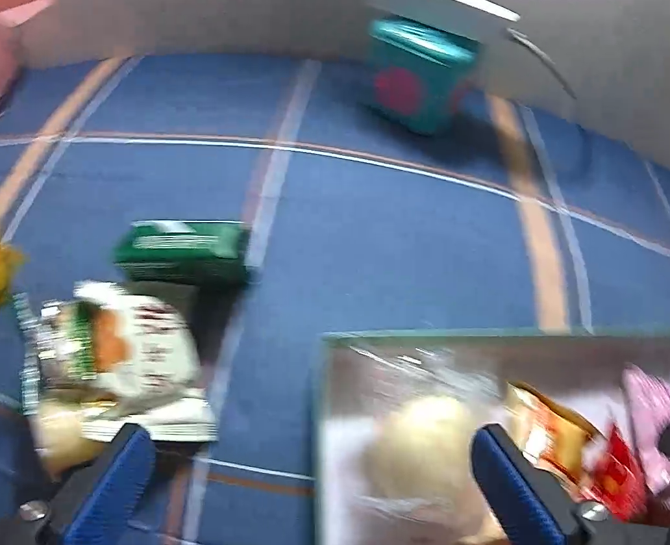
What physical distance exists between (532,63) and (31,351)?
19.43 inches

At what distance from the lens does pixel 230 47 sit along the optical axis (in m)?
0.375

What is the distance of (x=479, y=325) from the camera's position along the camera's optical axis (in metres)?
0.235

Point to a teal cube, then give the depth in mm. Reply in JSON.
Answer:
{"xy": [419, 71], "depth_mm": 280}

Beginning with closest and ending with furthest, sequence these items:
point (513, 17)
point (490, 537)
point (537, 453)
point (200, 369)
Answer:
point (490, 537) → point (537, 453) → point (200, 369) → point (513, 17)

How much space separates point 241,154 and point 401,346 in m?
0.189

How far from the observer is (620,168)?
372 mm

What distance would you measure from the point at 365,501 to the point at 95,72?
1.580 ft

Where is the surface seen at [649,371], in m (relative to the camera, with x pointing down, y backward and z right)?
(0.067, -0.230, 0.245)

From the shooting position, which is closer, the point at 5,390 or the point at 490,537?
the point at 490,537

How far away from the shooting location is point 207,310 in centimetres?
21.9

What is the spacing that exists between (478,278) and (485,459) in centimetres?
17.2

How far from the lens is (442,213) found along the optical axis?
280 mm

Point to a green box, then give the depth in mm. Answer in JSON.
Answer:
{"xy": [182, 253], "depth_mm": 192}

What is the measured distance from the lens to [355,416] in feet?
0.640

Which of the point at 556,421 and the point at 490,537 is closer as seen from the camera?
the point at 490,537

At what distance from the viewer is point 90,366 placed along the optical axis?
158 mm

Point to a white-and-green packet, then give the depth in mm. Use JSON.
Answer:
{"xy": [117, 351], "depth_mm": 161}

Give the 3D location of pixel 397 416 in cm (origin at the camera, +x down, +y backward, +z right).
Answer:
(6.0, -15.9, 2.7)

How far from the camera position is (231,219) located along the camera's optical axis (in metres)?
0.254
